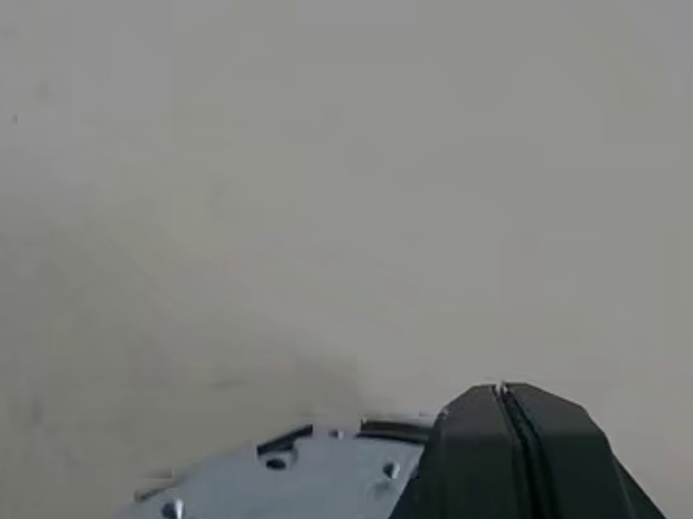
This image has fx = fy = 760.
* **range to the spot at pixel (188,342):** 16.1 cm
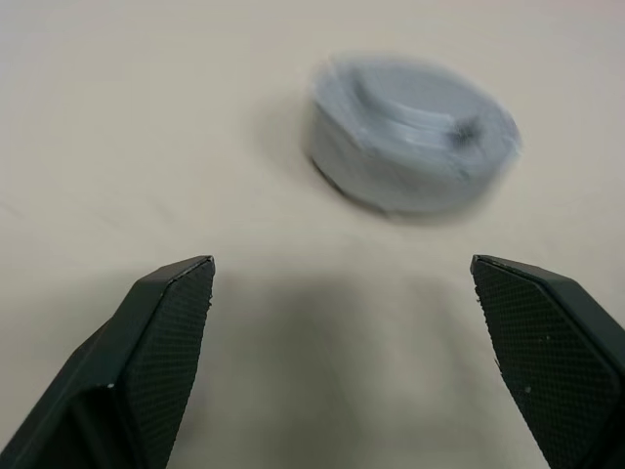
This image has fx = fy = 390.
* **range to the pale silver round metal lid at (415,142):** 13.4 cm
